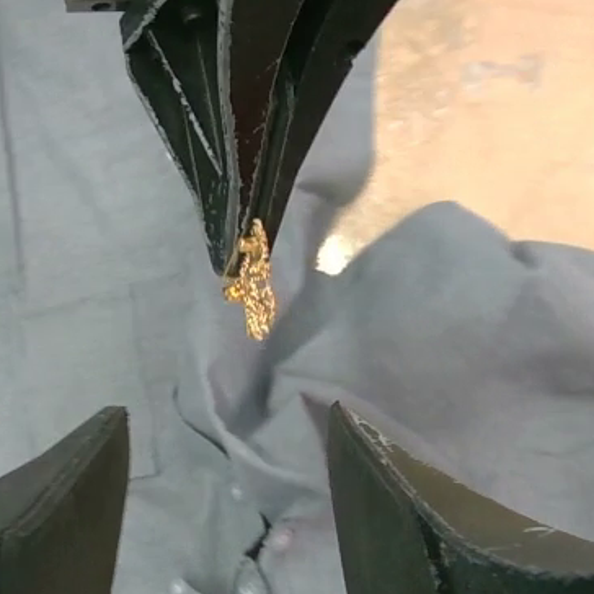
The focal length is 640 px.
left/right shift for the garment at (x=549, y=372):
18 centimetres right
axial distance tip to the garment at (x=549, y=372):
13 centimetres
